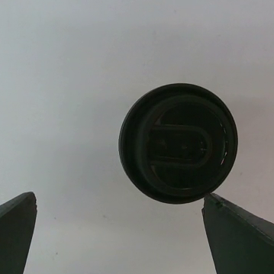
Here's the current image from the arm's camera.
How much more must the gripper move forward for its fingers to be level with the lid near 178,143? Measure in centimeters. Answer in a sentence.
Ignoring sideways offset, the lid near 178,143 is ahead of the fingertips along the approach axis by 6.3 cm.
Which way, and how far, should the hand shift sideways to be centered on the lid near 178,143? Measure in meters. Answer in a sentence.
I need to move sideways to line up with the lid near 178,143, and the move is 0.042 m right.
